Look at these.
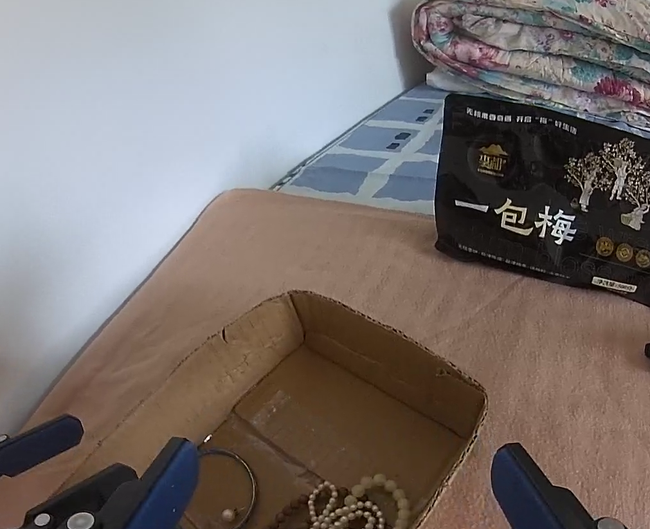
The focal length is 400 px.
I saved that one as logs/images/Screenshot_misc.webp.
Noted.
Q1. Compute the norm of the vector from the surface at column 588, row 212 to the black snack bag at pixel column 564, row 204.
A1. 23 millimeters

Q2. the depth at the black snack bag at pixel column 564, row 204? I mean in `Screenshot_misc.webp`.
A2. 294 millimeters

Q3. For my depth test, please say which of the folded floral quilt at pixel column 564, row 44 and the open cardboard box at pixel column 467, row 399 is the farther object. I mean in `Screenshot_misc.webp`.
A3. the folded floral quilt

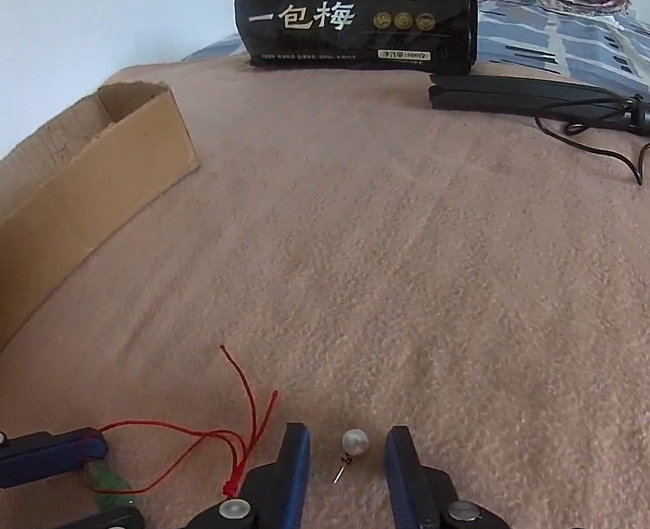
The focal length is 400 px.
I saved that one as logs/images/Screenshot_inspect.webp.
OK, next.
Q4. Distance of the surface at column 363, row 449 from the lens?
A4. 116 millimeters

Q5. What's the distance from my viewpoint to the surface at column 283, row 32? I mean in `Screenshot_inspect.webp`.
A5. 349 millimeters

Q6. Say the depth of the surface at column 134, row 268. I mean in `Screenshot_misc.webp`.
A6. 430 millimeters

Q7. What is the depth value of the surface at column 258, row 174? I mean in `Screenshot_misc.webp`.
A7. 584 millimeters

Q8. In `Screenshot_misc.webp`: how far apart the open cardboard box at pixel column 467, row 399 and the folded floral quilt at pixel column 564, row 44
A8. 870 millimeters

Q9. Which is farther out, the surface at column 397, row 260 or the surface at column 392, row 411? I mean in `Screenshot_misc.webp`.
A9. the surface at column 397, row 260

